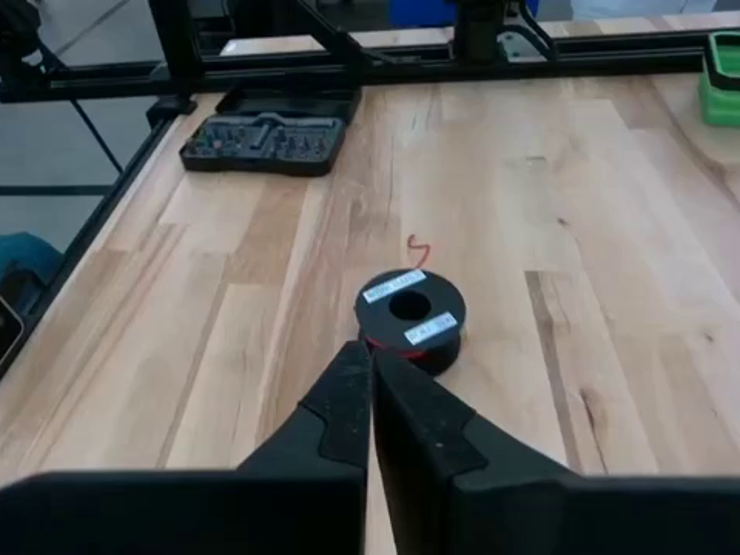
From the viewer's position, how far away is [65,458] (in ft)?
0.911

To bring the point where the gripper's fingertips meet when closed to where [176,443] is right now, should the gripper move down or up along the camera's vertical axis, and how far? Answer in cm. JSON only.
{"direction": "down", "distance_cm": 7.9}

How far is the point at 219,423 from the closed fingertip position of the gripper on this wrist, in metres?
0.216

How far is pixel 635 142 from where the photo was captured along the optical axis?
494mm

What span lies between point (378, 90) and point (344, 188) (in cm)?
20.4

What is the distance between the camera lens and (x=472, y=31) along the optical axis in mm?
578

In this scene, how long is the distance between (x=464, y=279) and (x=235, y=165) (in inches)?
10.11

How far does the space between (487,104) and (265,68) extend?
279 mm

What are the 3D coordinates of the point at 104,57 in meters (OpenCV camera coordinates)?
(-1.516, -1.253, 2.707)

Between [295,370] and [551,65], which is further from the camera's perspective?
[551,65]

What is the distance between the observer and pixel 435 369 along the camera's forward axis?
31.4 cm

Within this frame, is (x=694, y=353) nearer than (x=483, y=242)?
Yes

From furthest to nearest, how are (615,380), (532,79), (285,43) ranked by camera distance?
1. (285,43)
2. (532,79)
3. (615,380)

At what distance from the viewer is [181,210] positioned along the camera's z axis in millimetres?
448

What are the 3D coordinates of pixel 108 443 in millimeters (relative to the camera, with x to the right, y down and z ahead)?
(-157, 99, 284)

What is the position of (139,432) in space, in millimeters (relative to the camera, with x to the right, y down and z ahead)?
(-139, 94, 289)

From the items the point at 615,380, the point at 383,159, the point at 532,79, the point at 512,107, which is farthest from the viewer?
the point at 532,79

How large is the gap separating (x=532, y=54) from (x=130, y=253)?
1.626ft

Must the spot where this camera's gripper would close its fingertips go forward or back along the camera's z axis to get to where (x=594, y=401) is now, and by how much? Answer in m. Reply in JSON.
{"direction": "forward", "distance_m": 0.190}

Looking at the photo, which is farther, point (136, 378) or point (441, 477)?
point (136, 378)

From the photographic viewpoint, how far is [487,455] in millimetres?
63

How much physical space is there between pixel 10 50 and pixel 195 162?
364mm

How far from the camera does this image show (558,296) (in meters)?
0.357

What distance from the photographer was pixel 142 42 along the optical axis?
2812mm

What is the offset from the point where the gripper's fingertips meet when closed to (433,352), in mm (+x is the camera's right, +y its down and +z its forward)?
(38, 27, 199)

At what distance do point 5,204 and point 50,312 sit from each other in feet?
6.138

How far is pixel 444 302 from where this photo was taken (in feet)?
1.021
